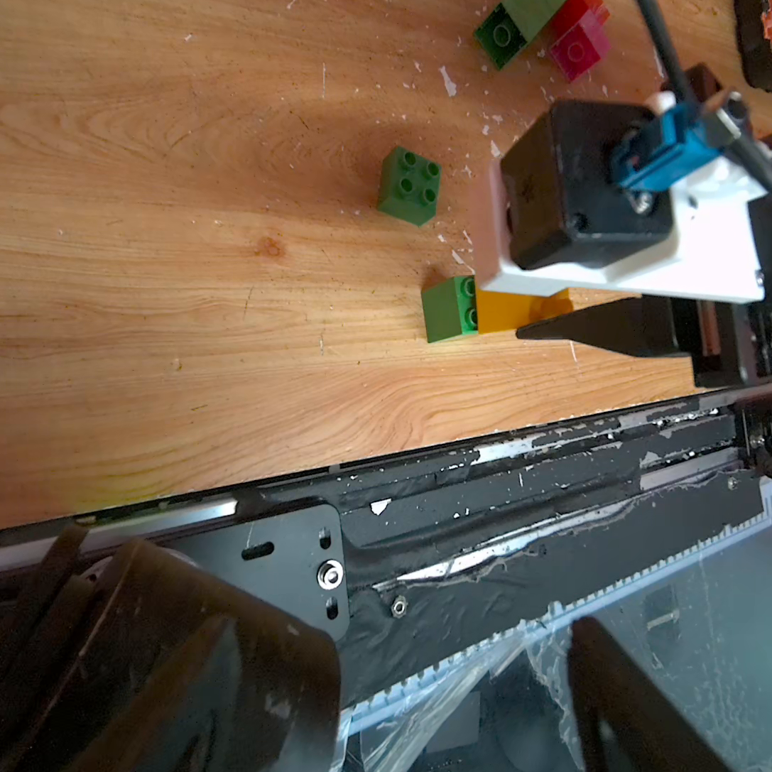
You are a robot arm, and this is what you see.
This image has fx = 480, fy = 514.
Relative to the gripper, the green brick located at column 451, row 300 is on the right.
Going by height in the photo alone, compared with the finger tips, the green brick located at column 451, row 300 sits higher.
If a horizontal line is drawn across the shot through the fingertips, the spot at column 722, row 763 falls below it.
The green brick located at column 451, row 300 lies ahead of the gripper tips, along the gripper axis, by 7.7 inches.
